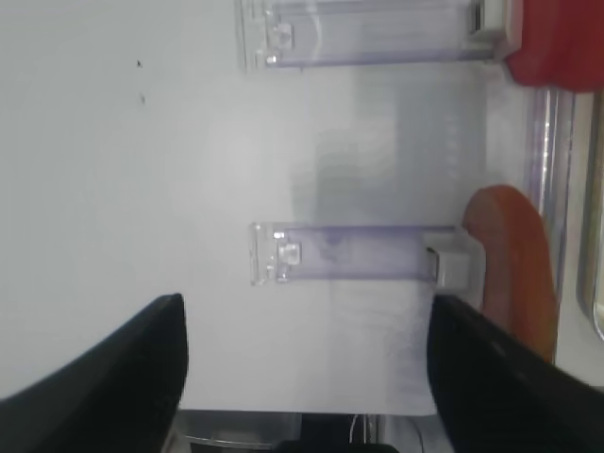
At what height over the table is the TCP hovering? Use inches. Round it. about 7 inches
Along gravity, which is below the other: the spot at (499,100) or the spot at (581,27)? the spot at (499,100)
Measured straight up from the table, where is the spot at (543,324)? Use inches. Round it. about 4 inches
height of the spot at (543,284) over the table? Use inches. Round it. about 4 inches
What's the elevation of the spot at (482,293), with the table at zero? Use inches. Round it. about 2 inches
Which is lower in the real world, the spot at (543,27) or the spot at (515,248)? the spot at (543,27)
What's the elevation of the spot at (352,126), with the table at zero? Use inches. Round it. about 0 inches
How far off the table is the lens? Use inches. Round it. about 11 inches
